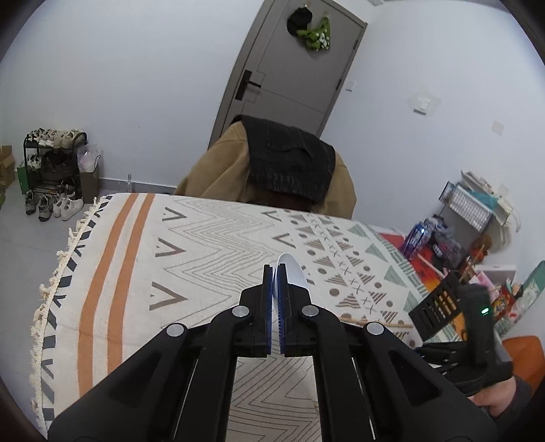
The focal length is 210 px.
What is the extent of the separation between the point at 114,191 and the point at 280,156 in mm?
1565

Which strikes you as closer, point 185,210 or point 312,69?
point 185,210

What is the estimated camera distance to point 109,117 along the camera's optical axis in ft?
3.38

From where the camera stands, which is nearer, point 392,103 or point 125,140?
point 392,103

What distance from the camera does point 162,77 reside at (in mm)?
1039

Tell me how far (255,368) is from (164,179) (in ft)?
5.41

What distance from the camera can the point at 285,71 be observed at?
129.5 centimetres

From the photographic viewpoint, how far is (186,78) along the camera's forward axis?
1.11 m

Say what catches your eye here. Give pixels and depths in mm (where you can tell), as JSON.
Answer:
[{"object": "patterned tablecloth", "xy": [136, 259], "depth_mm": 225}, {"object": "white plastic spoon", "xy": [289, 272]}]

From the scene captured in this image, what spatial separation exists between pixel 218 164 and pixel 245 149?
0.247 ft

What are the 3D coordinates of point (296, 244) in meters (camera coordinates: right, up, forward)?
(0.045, -0.049, 0.386)

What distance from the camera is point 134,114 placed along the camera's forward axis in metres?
1.11

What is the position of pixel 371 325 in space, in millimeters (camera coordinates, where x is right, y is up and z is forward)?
(39, -42, 68)

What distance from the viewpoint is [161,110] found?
1.19 metres

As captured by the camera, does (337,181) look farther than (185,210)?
Yes

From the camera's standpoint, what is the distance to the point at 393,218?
40.99 inches

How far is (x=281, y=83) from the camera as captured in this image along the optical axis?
4.418ft

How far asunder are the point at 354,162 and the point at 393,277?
44.13 inches
